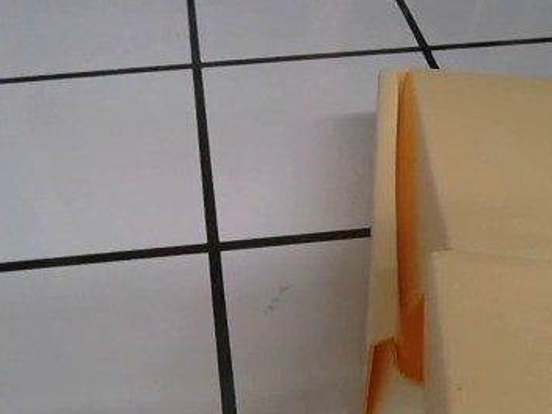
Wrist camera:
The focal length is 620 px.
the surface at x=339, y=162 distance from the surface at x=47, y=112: 117 mm
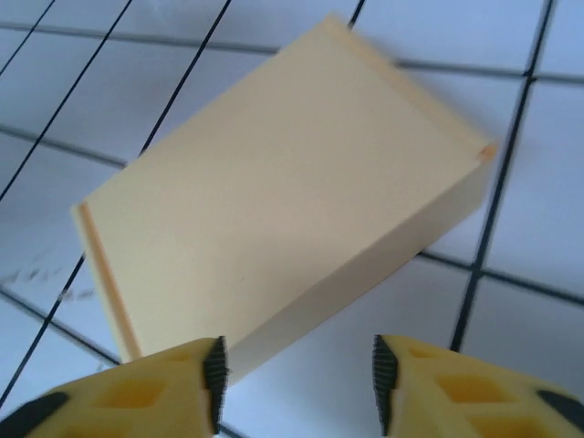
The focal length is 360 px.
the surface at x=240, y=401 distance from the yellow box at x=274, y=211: 85 mm
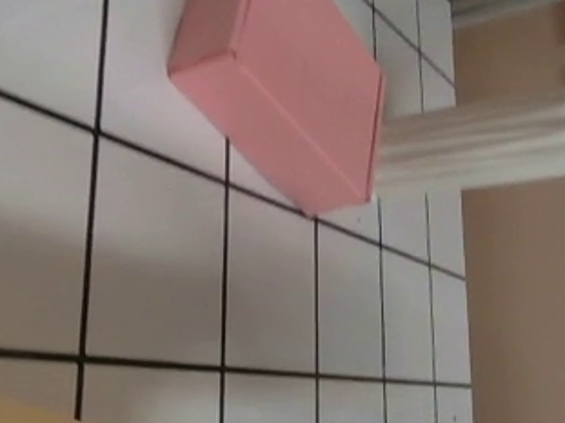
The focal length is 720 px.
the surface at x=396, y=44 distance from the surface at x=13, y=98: 435 mm
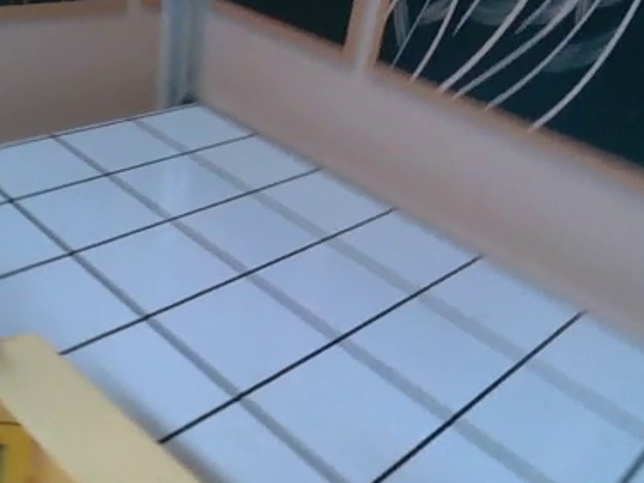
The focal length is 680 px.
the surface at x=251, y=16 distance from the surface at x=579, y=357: 517 mm
